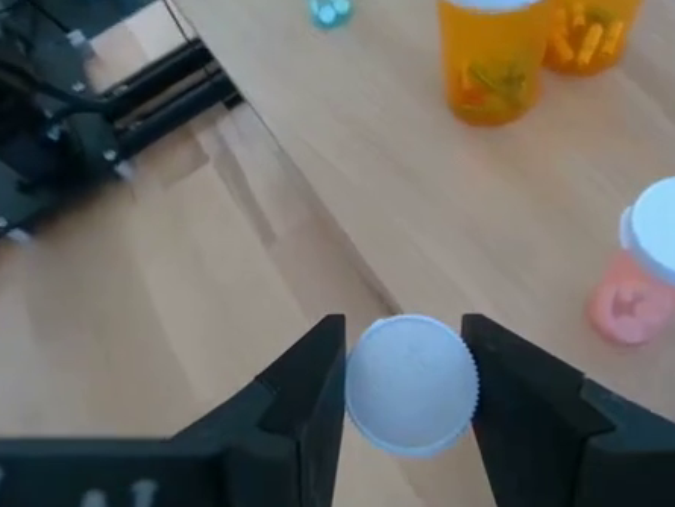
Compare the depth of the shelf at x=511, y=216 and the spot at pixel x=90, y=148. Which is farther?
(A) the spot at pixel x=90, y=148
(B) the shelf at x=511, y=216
A
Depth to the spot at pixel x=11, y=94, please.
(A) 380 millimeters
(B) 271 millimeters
A
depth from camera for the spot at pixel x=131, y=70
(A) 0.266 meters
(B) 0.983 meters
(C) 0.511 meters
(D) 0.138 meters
C
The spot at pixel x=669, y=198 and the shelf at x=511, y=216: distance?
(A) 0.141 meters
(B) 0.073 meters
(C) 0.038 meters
B
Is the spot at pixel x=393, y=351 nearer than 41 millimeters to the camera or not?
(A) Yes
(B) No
B
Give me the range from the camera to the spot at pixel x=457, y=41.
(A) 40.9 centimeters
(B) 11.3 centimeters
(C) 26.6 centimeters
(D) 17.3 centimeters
D
